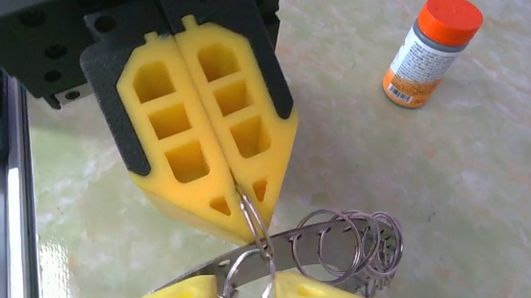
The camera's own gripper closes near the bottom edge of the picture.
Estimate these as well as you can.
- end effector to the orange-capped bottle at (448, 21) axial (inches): 10.6
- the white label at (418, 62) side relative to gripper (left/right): right
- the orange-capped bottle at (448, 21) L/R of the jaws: right
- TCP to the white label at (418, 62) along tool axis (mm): 290
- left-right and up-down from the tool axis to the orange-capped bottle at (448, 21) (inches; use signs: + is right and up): 7.1, 1.3
